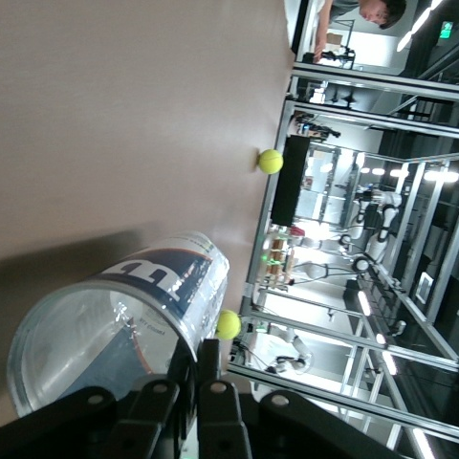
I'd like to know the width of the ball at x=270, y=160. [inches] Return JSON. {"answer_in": 2.5}
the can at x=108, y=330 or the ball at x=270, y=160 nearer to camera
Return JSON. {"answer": "can"}
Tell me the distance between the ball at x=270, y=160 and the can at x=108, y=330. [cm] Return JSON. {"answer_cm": 86.4}
